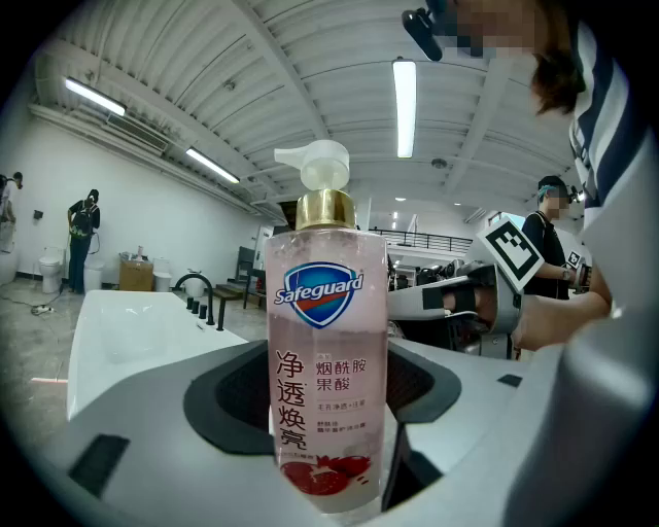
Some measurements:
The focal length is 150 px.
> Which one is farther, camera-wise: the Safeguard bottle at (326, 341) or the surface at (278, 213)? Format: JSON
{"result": "surface at (278, 213)"}
